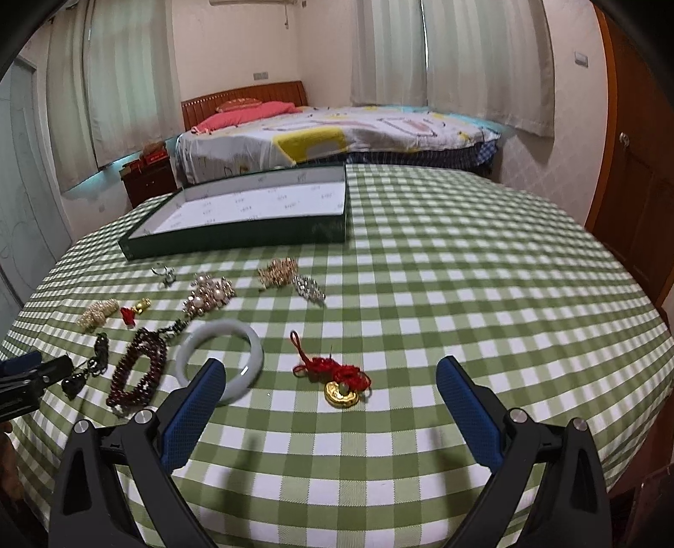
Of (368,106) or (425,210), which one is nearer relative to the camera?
(425,210)

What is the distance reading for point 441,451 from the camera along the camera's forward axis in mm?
110

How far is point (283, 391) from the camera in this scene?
0.485ft

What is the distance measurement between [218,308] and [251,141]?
2.097ft

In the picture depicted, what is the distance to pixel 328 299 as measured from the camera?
0.698 feet

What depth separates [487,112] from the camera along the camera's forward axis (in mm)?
1142

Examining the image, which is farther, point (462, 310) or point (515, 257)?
point (515, 257)

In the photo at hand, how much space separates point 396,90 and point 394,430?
211.8 centimetres

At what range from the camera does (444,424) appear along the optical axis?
123 millimetres

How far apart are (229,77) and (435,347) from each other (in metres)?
2.948

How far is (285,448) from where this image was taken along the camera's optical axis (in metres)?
0.117

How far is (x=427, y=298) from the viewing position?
20.6 cm

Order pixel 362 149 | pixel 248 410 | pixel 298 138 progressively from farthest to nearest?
pixel 362 149 → pixel 298 138 → pixel 248 410

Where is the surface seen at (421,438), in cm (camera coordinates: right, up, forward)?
(4.8, -9.0, 11.8)

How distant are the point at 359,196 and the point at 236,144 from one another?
62.7cm

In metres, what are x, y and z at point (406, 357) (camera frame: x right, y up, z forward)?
(0.047, -0.056, 0.164)

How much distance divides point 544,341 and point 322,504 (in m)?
0.198

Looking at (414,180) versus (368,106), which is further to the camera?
(368,106)

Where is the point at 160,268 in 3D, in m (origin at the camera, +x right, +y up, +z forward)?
(-0.218, 0.010, 0.270)

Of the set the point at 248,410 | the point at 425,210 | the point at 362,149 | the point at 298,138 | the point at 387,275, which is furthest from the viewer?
the point at 362,149

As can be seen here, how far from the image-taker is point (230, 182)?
43.7cm

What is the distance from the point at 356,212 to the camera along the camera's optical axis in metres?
0.341

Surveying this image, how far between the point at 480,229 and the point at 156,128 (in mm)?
2599
